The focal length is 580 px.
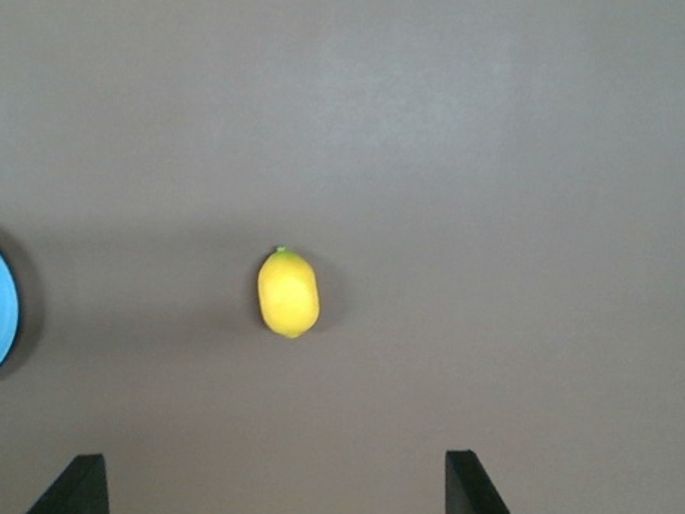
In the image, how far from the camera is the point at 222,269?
60.5 centimetres

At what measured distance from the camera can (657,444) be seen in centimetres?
67.4

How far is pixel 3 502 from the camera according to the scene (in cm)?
62.7

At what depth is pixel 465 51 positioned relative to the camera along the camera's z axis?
1.924 feet

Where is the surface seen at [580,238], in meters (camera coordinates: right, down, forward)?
(0.254, -0.020, 0.627)

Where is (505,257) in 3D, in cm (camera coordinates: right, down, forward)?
(17.4, 0.1, 62.5)

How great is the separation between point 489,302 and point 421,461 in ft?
0.65

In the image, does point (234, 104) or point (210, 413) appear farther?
point (210, 413)

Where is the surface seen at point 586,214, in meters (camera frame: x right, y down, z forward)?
(0.259, -0.045, 0.624)

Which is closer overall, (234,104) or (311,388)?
(234,104)

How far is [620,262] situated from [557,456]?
23.2cm

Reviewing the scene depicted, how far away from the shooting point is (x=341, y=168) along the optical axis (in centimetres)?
59.6

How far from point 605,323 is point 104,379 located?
21.74 inches

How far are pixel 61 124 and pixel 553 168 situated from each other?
1.675ft

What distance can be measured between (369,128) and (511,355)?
0.963 ft

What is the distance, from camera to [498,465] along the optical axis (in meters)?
0.66

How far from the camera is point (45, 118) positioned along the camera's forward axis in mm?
565

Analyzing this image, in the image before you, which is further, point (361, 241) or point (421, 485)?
point (421, 485)

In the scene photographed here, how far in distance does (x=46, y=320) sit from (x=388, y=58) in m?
0.45

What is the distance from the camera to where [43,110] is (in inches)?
22.19

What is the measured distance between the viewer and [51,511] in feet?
0.38
